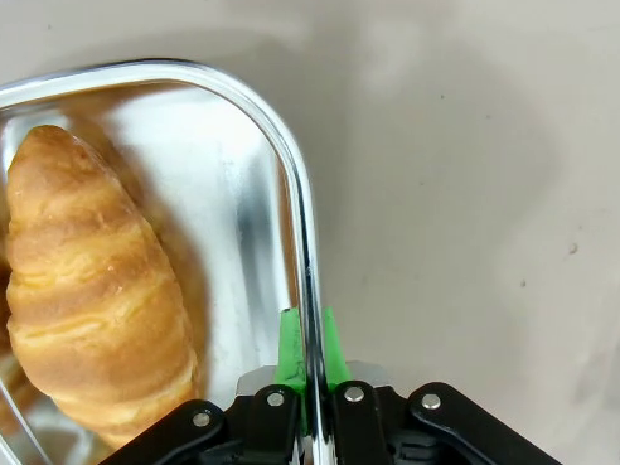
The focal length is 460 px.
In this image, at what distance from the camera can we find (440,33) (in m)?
0.142

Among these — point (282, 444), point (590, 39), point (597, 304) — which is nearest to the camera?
point (282, 444)

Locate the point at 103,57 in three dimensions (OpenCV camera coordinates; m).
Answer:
(-0.075, -0.064, 0.148)

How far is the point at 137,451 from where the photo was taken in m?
0.085

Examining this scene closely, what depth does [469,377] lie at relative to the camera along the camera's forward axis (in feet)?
0.657

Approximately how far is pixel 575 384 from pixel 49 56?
0.934ft

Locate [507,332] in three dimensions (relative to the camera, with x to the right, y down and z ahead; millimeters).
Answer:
(88, 44, 189)

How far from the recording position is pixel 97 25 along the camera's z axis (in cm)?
14.4

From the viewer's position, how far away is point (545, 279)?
0.177 m

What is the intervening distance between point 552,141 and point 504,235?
1.63 inches

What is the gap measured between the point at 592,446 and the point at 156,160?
0.938 feet

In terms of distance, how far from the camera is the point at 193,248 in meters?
0.169

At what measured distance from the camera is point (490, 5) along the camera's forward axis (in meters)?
0.136

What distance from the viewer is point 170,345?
0.143 metres

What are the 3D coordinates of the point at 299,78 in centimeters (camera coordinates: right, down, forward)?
(-0.4, -5.2, 15.0)

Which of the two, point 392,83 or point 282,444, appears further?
point 392,83

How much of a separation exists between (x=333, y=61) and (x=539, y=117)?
78 mm

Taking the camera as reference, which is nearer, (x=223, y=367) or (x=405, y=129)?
(x=405, y=129)

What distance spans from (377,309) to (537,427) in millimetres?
126

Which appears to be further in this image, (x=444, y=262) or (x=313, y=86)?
(x=444, y=262)

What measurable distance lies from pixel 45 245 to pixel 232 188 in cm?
6.6

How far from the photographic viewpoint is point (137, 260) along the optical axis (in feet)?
0.450

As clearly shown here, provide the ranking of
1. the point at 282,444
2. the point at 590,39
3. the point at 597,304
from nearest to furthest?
the point at 282,444
the point at 590,39
the point at 597,304
